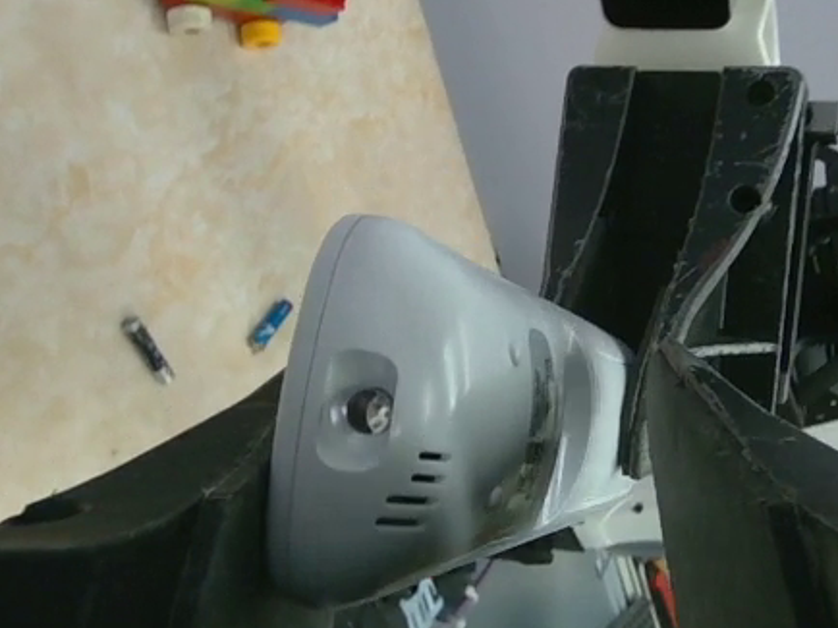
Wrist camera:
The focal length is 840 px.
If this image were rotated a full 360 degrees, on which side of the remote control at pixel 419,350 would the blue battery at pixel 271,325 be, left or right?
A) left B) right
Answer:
A)
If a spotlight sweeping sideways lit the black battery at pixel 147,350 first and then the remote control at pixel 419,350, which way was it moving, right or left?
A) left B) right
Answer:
B)
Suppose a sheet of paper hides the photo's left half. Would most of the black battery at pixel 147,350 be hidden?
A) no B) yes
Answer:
B)
